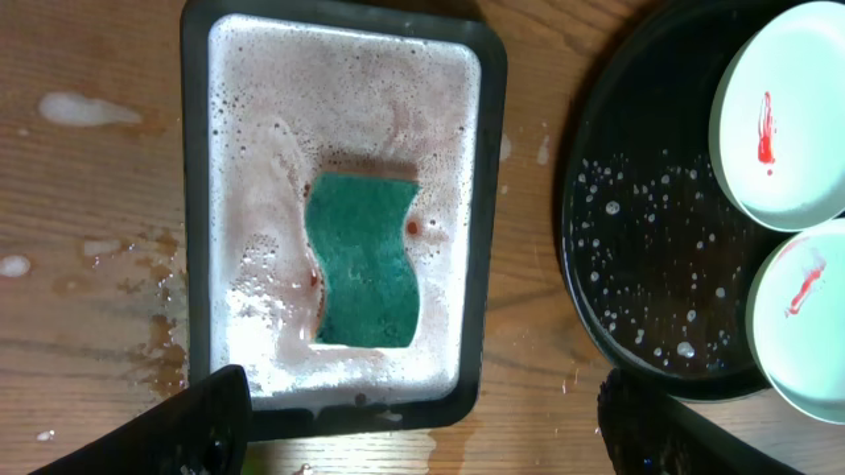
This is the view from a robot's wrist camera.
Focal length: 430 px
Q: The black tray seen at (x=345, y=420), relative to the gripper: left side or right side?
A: left
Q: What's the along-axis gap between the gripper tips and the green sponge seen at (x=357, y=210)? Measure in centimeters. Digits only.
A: 18.1
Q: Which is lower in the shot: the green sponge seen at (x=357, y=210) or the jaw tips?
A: the jaw tips
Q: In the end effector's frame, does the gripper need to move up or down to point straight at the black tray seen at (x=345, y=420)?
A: down
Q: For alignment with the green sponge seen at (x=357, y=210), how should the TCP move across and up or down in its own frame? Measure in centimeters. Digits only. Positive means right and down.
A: [-4.4, 3.1]
